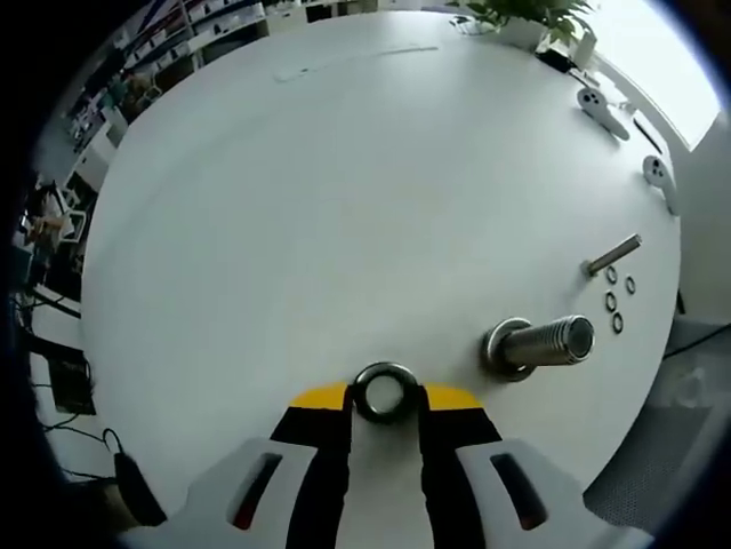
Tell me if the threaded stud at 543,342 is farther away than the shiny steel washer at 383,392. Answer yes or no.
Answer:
no
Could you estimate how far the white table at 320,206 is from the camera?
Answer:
164 mm
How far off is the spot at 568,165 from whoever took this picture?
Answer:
190 mm
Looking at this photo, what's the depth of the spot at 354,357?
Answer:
133 mm
